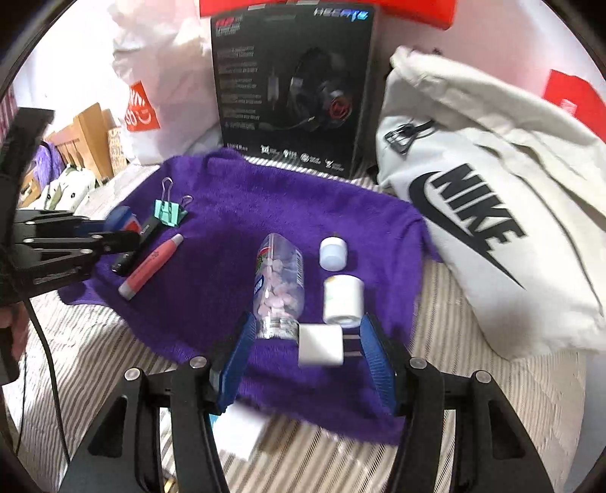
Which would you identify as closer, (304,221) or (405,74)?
(405,74)

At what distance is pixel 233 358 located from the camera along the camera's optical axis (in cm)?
8.0

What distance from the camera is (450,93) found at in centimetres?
13.7

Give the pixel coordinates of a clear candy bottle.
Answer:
(280, 284)

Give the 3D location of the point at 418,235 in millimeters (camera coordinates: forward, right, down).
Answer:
(196, 101, -21)

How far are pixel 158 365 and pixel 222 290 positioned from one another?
89mm

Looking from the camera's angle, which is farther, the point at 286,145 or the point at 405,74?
the point at 286,145

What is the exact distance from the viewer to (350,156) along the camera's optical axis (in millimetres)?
275

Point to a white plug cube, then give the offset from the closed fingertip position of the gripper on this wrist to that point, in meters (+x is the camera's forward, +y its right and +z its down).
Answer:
(321, 345), offset (0.013, 0.008, 0.020)

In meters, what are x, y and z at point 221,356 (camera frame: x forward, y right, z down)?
(0.079, -0.033, 0.037)

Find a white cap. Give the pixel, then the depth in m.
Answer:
[333,253], 0.193 m

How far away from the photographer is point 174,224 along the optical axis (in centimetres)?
23.0

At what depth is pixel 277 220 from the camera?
0.792ft

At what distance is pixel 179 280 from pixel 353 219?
183mm

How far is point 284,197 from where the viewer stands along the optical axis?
0.254 metres

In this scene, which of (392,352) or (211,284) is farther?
(211,284)

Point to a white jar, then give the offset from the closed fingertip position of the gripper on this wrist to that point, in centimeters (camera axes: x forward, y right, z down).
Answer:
[342,299], offset (3.2, 2.4, -0.8)

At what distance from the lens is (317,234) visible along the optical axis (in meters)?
0.231

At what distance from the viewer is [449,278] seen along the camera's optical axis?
0.211m

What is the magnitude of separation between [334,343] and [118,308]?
18.6 cm

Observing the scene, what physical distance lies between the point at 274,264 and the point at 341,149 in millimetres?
189
